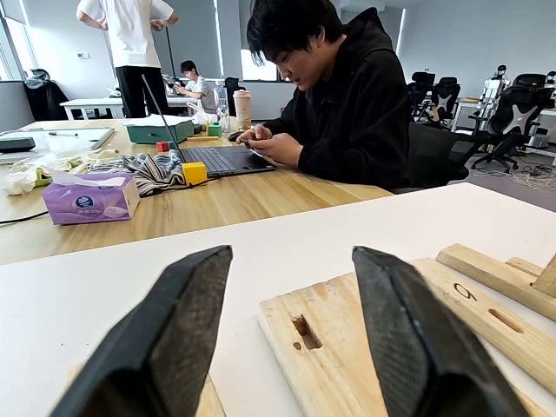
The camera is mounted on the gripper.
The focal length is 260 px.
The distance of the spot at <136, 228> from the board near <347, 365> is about 37 centimetres.
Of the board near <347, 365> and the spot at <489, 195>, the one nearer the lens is the board near <347, 365>.
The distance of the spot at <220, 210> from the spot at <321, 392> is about 36 centimetres.
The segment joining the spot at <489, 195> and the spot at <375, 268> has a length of 64 centimetres.
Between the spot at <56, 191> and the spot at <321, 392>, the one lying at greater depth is the spot at <56, 191>.
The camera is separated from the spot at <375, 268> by 8 centimetres.
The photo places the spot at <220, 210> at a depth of 48 centimetres.
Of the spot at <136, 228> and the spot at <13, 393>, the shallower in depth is the spot at <13, 393>.
